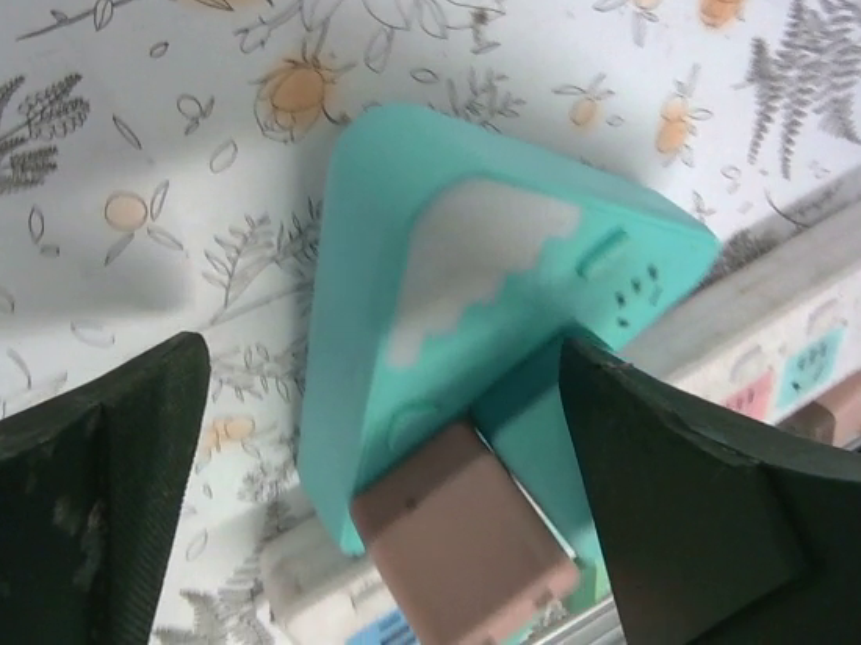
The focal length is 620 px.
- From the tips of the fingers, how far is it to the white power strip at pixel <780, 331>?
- About 7.2 inches
